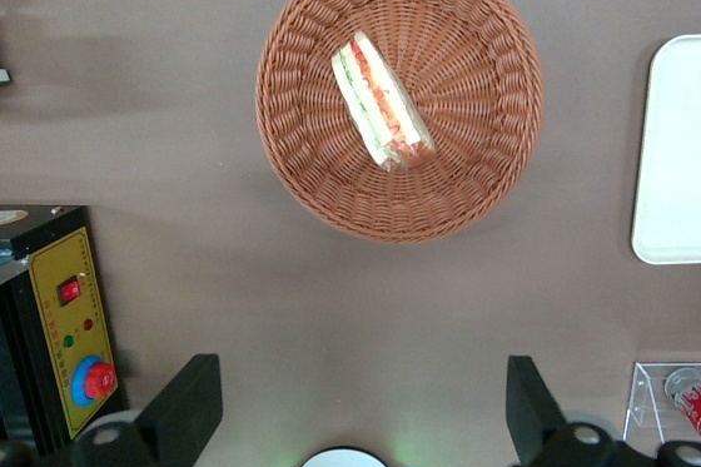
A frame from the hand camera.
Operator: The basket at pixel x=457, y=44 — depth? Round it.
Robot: roughly 51 centimetres
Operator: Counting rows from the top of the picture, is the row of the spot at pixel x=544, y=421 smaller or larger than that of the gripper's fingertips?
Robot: larger
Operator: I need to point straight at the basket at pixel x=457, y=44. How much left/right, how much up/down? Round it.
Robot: right 7 centimetres; up 16 centimetres
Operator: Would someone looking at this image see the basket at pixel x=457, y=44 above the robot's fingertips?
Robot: yes
